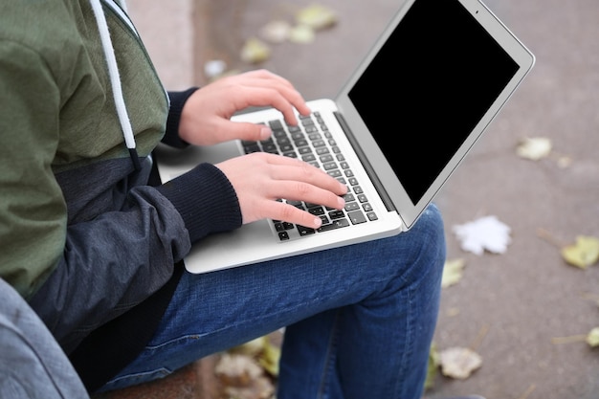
Need depth of the laptop keyboard @ (320, 157) from the camera.
A) 1.3 m
B) 0.8 m
Answer:
A
How much farther away does the point at (328, 121) sit than the navy blue cuff @ (204, 201)?
A) 0.2 m
B) 0.1 m
Answer:
A
Depth ordering question: the point at (576, 254) in front of the point at (178, 137) relative to the camera?
A) No
B) Yes
Answer:
A
how far past the laptop hinge @ (366, 163) is the point at (530, 266), depth-wise
A) 1.1 m
B) 0.7 m
C) 0.4 m
D) 1.7 m
Answer:
C
Tell me how far it is between the navy blue cuff @ (204, 201) and the laptop keyboard @ (320, 157).
A) 0.2 m
B) 0.1 m
Answer:
A
Estimate, in the real 3D scene, the distance from the point at (576, 254) to the laptop hinge @ (366, 163). Give it in m. No need to be exact.
Answer:
0.6 m
